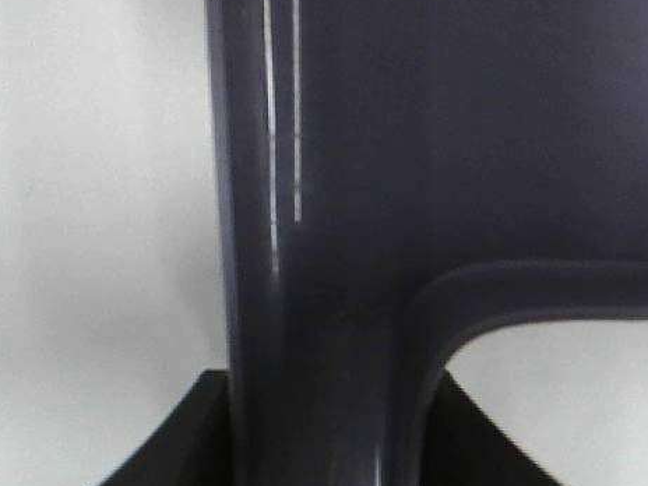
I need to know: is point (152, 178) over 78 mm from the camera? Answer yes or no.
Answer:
yes
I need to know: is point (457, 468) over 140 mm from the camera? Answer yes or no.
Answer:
no
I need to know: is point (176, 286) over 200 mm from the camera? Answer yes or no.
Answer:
no
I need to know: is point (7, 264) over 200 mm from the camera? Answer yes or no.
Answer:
no
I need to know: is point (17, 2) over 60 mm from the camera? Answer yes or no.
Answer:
yes
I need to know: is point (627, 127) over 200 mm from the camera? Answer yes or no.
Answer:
no
